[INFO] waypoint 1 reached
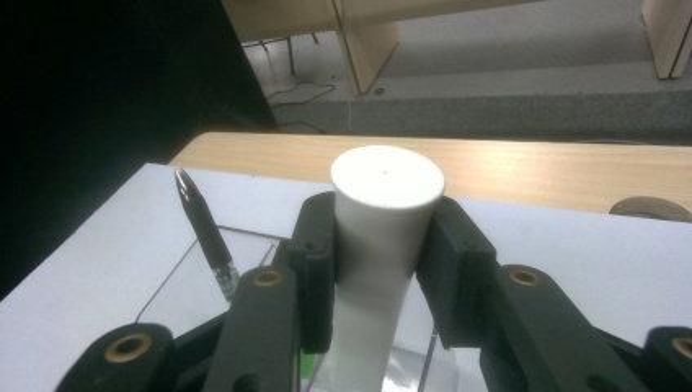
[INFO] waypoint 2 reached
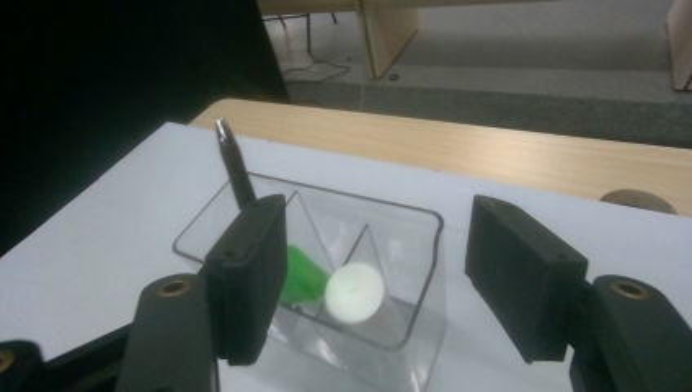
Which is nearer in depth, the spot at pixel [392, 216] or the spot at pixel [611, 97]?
The spot at pixel [392, 216]
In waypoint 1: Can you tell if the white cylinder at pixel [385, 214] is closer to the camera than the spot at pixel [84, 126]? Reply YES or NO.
YES
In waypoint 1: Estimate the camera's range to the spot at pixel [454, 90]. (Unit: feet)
5.3 feet
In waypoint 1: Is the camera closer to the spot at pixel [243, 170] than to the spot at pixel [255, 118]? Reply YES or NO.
YES
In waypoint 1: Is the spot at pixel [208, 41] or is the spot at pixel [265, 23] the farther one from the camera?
The spot at pixel [265, 23]
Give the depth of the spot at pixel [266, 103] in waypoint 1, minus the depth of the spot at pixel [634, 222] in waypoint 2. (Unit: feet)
3.7 feet
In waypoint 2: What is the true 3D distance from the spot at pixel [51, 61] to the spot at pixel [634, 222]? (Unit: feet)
4.0 feet
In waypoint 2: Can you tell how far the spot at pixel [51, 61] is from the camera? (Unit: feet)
3.0 feet
